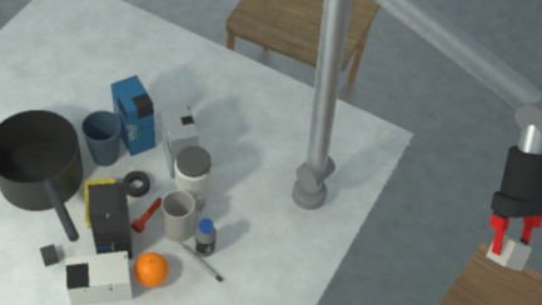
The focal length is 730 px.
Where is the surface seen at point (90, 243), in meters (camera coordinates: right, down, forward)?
(-0.389, 0.196, 1.536)

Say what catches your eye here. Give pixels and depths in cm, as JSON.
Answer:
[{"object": "box", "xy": [98, 279], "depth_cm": 139.9}, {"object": "bottle", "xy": [205, 238], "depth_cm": 148.5}]

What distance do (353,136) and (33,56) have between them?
83.5cm

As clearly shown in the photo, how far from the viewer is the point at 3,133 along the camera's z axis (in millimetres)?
1581

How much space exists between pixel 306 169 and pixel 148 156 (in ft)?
1.272

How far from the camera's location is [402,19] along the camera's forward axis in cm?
118.6

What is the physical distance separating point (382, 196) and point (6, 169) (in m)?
1.484

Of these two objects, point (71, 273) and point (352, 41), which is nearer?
point (71, 273)

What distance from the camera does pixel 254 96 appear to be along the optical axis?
5.980 feet

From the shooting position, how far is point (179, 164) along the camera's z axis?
150.8cm

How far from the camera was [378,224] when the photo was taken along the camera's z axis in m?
2.629

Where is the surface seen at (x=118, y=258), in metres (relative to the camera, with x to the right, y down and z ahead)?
(-0.306, 0.212, 1.431)

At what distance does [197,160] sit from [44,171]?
38.0 centimetres

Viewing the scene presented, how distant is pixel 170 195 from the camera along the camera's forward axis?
59.90 inches

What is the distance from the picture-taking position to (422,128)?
2.910m

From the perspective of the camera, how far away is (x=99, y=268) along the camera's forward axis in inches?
55.66
